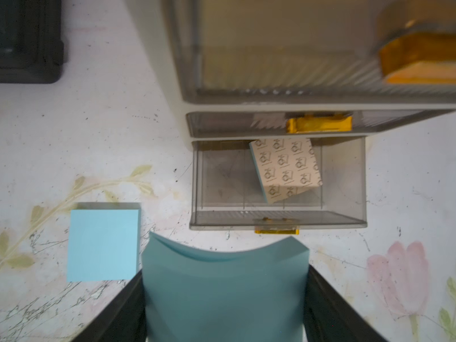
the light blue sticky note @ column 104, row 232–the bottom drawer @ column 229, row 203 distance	15.6 centimeters
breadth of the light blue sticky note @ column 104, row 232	8.0 centimeters
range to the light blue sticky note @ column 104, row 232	22.8 centimeters
